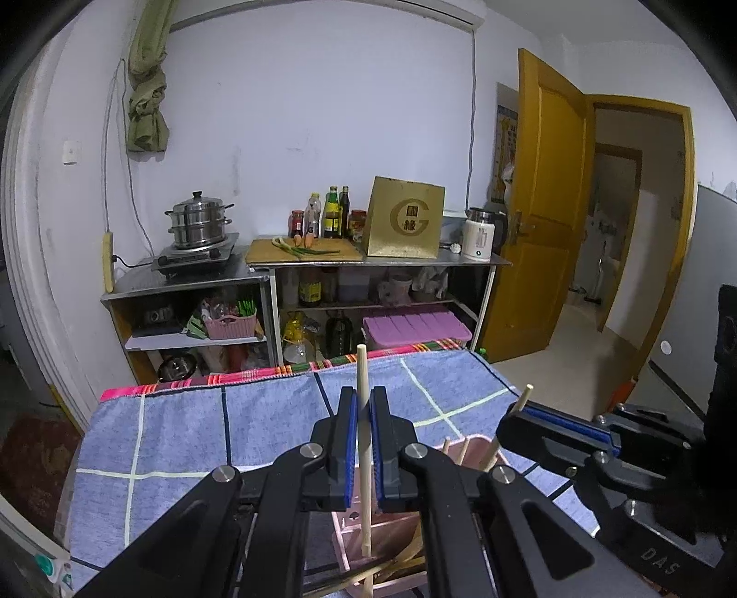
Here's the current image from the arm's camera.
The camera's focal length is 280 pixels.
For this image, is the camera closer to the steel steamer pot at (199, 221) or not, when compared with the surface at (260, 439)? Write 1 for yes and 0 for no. 0
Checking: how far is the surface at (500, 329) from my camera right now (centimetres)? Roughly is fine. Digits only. 156
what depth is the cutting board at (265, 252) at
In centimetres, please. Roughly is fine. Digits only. 104
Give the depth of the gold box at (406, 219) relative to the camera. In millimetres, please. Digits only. 1035
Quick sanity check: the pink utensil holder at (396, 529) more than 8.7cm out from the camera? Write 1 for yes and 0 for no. 1
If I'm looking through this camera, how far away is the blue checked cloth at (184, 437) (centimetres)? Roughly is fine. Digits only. 33
